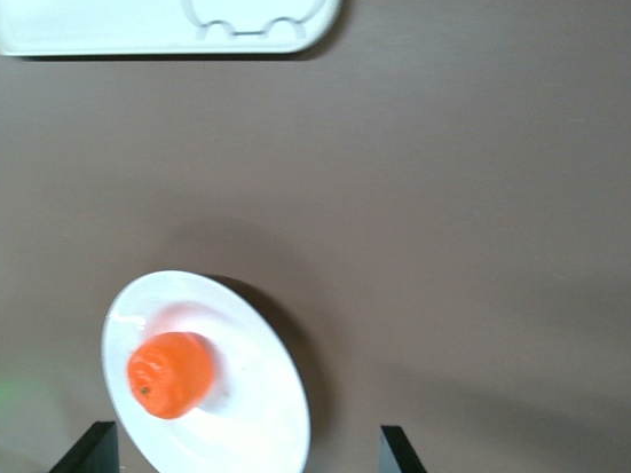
**Question:** How far the fingers are from the orange in centimeters? Just the number.
**Answer:** 22.2

**Question:** From the wrist camera view, is the plate near [236, 454] on the gripper's left side?
**Answer:** Yes.

**Question:** Given the gripper's current pointing direction, how far ahead of the fingertips is the plate near [236, 454] in centimeters? Just the number.
**Answer:** 22.9

